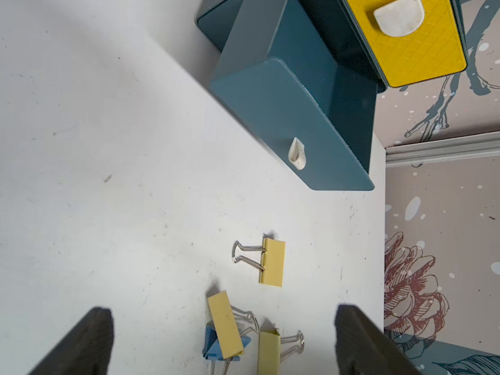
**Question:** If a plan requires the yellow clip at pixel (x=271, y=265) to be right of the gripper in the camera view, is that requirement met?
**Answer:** yes

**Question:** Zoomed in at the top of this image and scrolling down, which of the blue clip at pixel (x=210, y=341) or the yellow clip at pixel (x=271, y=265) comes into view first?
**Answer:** the yellow clip

